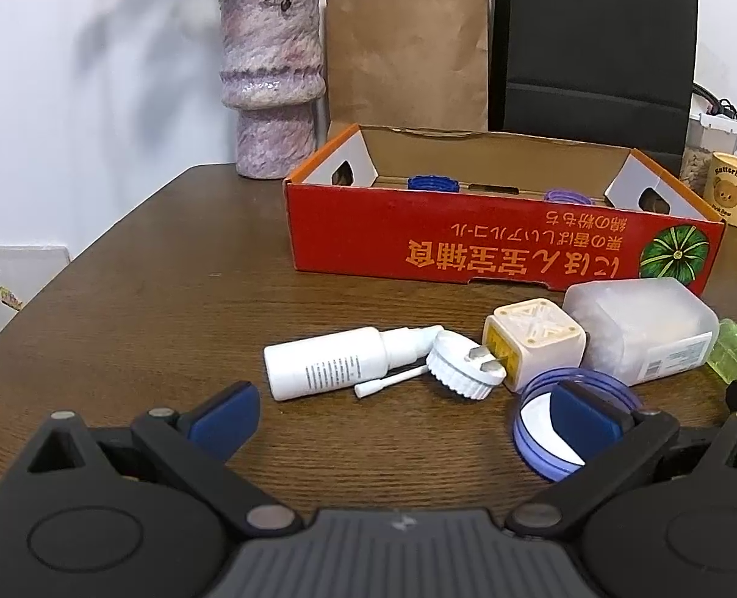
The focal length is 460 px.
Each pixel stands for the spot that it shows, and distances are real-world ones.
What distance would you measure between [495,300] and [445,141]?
25.7 centimetres

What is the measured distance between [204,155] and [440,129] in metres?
0.373

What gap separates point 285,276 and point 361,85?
320 millimetres

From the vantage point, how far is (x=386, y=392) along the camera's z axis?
0.237 meters

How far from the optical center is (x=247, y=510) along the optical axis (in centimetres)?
6.4

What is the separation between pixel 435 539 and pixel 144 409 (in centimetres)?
21.7

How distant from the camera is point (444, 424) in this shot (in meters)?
0.217

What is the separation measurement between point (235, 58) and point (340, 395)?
0.426 m

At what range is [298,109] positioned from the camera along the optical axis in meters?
0.526

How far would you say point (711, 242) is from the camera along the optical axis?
266mm

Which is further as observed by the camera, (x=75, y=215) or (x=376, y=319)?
(x=75, y=215)

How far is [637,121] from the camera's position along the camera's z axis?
46.3cm

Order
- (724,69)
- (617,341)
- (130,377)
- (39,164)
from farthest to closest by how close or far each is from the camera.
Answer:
(39,164) → (724,69) → (130,377) → (617,341)

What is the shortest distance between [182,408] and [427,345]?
13.8 centimetres

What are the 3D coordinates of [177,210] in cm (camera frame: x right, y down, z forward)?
(-21.9, -9.7, 47.8)

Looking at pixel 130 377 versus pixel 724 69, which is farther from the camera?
pixel 724 69

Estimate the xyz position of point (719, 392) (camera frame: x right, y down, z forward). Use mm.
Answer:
(210, 61, 211)

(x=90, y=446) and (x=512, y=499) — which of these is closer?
(x=90, y=446)

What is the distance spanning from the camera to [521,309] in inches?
9.58

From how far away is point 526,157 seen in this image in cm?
48.0

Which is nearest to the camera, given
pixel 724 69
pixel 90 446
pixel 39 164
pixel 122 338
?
pixel 90 446

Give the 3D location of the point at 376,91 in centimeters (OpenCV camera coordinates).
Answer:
(0.6, -26.1, 53.2)

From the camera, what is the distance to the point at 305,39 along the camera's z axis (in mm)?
473
